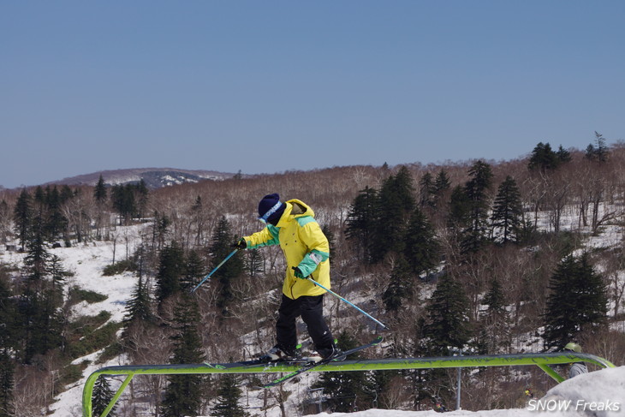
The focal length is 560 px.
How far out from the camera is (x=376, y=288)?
2258 inches

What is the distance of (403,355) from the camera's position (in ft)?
140

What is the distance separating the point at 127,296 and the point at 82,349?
12.5 meters

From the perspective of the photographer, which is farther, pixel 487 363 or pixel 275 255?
pixel 275 255

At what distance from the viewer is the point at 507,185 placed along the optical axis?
65.6m

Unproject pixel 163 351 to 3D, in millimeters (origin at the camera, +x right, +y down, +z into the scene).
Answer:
(-12327, 11798, 46031)

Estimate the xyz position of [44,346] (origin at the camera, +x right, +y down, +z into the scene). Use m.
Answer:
(-29.35, 15.07, 61.00)

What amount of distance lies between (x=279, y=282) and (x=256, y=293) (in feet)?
41.5

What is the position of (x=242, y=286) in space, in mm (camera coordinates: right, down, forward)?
(-7501, 8375, 59969)

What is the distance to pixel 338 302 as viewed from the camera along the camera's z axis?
53375 mm

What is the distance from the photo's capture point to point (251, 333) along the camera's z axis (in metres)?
54.1

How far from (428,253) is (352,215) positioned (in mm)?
15003

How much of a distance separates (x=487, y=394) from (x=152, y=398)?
87.6ft

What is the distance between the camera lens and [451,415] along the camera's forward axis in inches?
211

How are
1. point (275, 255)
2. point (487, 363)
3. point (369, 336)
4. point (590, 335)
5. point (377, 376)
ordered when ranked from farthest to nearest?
1. point (275, 255)
2. point (369, 336)
3. point (590, 335)
4. point (377, 376)
5. point (487, 363)

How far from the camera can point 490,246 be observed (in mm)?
60375

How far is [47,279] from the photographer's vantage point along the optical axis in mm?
74500

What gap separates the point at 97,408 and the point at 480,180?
5549 centimetres

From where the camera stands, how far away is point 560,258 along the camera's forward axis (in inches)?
2188

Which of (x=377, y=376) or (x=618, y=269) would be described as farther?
(x=618, y=269)

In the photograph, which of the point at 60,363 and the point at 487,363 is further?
the point at 60,363

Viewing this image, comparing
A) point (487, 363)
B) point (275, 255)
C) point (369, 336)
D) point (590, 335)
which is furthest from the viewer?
point (275, 255)

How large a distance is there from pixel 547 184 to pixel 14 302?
235ft
